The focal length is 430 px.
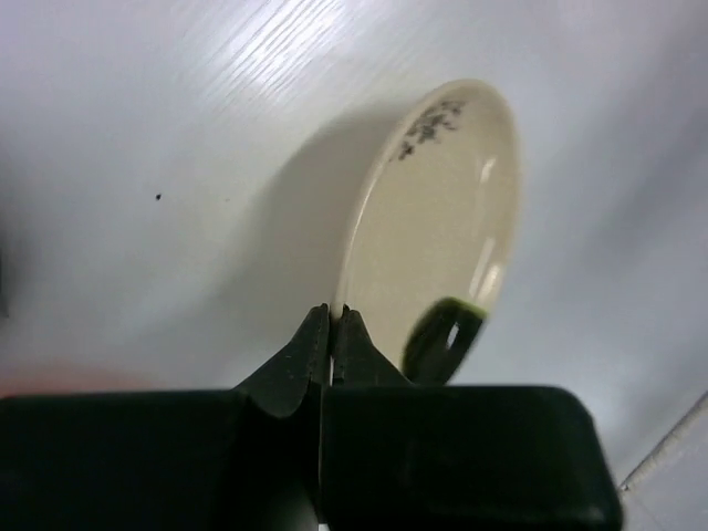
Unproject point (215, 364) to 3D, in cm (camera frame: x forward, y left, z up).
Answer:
(21.7, 7.2, -4.9)

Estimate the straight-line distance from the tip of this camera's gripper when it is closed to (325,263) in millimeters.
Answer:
75

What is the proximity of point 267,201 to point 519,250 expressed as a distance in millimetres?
154

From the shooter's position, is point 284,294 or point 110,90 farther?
point 284,294

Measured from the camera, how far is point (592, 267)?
0.952ft

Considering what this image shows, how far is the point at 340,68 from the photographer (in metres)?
0.193

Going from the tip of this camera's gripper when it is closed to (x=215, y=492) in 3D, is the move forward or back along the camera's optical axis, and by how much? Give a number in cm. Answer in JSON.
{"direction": "back", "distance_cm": 11.3}

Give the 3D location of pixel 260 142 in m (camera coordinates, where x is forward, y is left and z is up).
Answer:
(0.191, 0.043, 0.055)

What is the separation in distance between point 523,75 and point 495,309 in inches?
5.28

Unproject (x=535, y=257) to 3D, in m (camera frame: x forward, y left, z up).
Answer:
(0.270, -0.111, 0.006)

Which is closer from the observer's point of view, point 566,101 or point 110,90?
point 110,90

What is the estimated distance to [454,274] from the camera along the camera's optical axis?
0.786 ft

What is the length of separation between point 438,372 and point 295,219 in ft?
0.366

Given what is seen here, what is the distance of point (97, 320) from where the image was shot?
0.626 feet

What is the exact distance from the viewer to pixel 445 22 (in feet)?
0.665

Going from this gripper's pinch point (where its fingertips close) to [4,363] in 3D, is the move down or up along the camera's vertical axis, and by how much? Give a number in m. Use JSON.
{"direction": "down", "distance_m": 0.023}

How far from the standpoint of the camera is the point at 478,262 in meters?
0.248

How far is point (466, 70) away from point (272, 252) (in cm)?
13.1

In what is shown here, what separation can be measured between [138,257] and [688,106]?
1.098 ft

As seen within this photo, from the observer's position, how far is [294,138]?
0.196 meters

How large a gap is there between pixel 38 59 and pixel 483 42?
19.0 centimetres

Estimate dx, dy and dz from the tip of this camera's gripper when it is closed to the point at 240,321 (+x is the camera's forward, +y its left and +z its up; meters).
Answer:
(0.065, 0.051, -0.009)

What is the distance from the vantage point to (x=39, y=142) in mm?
163

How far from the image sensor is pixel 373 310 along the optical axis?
0.205m

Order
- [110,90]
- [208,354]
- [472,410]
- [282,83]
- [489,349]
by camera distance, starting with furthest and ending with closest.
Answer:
[489,349], [208,354], [282,83], [110,90], [472,410]

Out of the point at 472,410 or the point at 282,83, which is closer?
the point at 472,410

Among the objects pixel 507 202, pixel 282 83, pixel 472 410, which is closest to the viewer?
pixel 472 410
